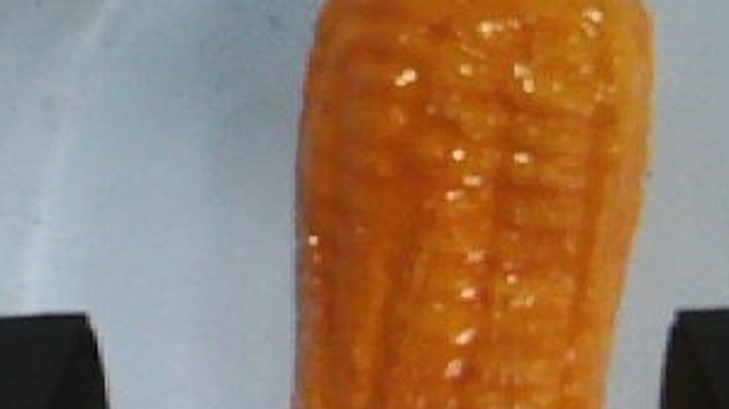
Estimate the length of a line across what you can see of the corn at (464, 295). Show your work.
True size ≈ 3.6 cm
Edge pixels: (299, 287), (621, 304)
Size in pixels = √((621 − 299)² + (304 − 287)²) = 322 px
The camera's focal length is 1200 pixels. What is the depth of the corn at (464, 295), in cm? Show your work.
Distance from the camera = focal length × true size / size in pixels = 1200 × 3.6 / 322 = 13.4 cm
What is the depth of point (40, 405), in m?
0.10
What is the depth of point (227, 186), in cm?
17.8
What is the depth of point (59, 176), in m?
0.18
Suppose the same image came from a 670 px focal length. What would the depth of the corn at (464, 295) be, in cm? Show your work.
Distance from the camera = focal length × true size / size in pixels = 670 × 3.6 / 322 = 7.5 cm
